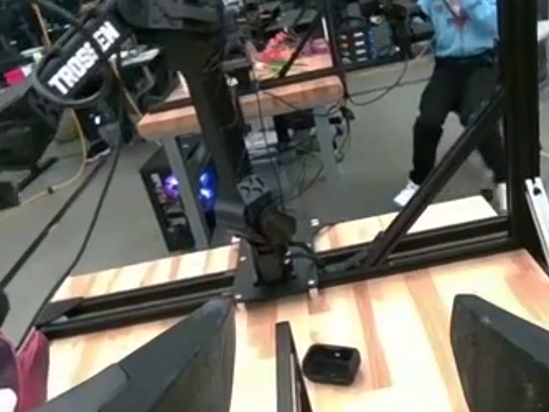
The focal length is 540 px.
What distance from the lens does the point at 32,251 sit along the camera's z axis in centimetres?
323.2

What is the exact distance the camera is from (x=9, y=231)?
3656mm

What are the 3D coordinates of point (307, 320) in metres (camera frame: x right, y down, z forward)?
(0.045, 0.155, 0.716)

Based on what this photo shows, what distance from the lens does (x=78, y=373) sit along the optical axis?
73.0cm

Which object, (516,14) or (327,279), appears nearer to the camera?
(516,14)

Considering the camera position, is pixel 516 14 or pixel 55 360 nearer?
pixel 516 14

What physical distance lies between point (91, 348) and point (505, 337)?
2.557ft

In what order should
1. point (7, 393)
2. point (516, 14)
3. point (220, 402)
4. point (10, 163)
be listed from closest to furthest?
point (220, 402), point (7, 393), point (10, 163), point (516, 14)

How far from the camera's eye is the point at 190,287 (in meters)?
0.84

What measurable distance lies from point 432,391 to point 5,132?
1.597 feet

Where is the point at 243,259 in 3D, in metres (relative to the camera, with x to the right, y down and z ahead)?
(-0.048, 0.085, 0.845)

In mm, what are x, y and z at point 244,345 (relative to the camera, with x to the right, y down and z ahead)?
(-39, 184, 700)

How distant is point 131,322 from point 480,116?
576 mm

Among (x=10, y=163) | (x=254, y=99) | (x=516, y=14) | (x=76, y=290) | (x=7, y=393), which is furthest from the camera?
(x=254, y=99)

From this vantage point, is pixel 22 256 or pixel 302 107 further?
pixel 22 256

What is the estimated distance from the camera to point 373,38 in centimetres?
209.8

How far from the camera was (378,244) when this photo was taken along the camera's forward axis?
2.504 feet

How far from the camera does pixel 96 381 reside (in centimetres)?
7.0

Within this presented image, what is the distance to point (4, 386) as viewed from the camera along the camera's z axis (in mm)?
192

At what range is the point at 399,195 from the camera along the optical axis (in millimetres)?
2794

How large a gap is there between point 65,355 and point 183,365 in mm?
786

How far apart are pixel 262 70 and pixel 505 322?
2.21 meters

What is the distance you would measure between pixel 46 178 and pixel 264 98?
3.18m
